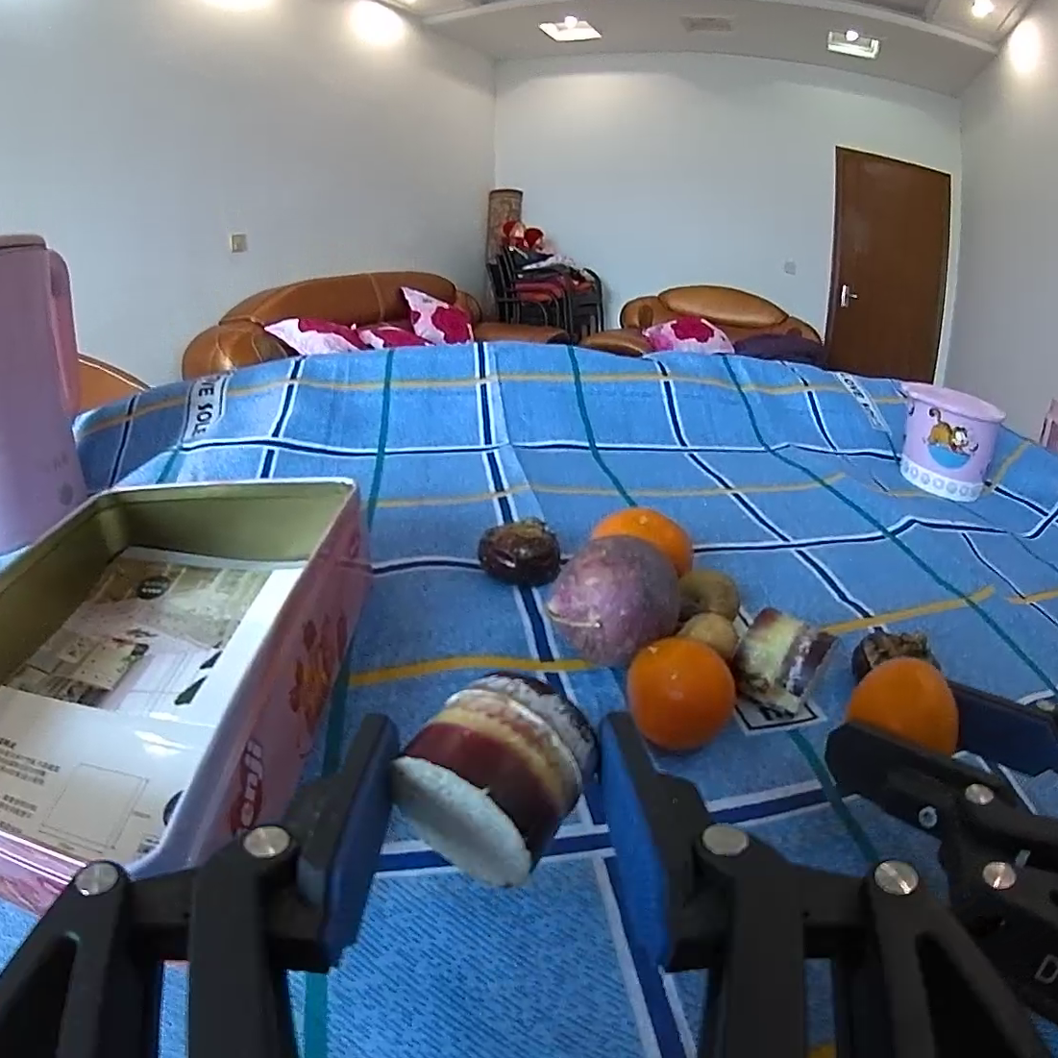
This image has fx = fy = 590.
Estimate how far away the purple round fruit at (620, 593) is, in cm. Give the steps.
Physical span ≈ 4.6 cm
Opposite edges: (560, 632), (670, 561)
Span in the image = √((670 - 560)² + (632 - 561)²) = 131 px
Depth = focal length · physical span / span in the image = 590 · 4.6 / 131 = 20.7 cm
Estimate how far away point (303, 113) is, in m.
2.22
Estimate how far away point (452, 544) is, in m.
0.30
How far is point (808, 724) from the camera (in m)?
0.18
